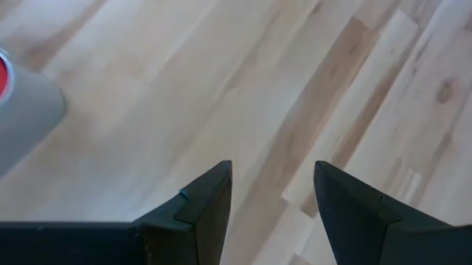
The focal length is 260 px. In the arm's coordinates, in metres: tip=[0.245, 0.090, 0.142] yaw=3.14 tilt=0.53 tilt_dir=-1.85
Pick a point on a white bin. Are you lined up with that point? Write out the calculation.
White bin: pixel (32, 100)
Spot straight below the gripper: (239, 172)
Offset right in the picture ≈ -0.165 m
Offset up in the picture ≈ 0.056 m
Picture right, in the arm's axes = (cos(yaw), sin(yaw)) = (cos(3.14), sin(3.14)) = (-1.000, 0.002)
Picture up, in the arm's axes = (-sin(yaw), cos(yaw)) = (-0.002, -1.000)
Move = offset right × picture right + offset up × picture up = -0.165 × (-1.000, 0.002) + 0.056 × (-0.002, -1.000) = (0.165, -0.056) m
Target = tip + move = (0.245, 0.090) + (0.165, -0.056) = (0.410, 0.034) m
Distance to move = √(0.165² + (-0.056)²) = 0.174 m
Lined up (within 0.02 m)? 0.174 ≥ 0.02, so no
